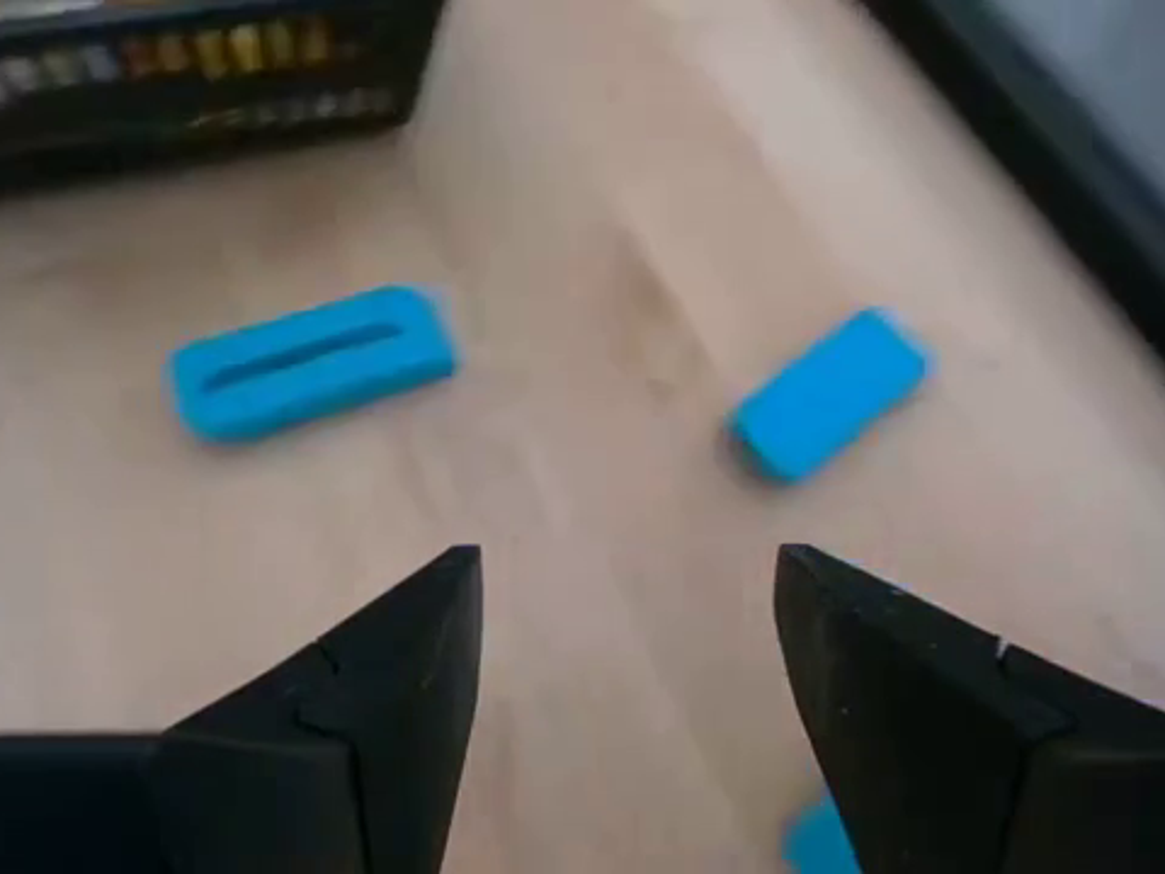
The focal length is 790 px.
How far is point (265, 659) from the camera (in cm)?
15.6
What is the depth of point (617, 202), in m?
0.211
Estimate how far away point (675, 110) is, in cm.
22.7
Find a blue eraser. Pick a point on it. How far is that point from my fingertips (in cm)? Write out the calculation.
Where the fingertips would meet: pixel (630, 577), depth ≈ 10.9 cm
Blue eraser: pixel (275, 375), depth ≈ 16.9 cm
Ahead = object depth − fingertip depth = 16.9 − 10.9 = 6.0 cm
Right of the fingertips ≈ -7.0 cm
Down from the fingertips ≈ -3.3 cm
Total distance = √(ahead² + right² + down²) = √(6.0² + (-7.0)² + (-3.3)²) = 9.8 cm
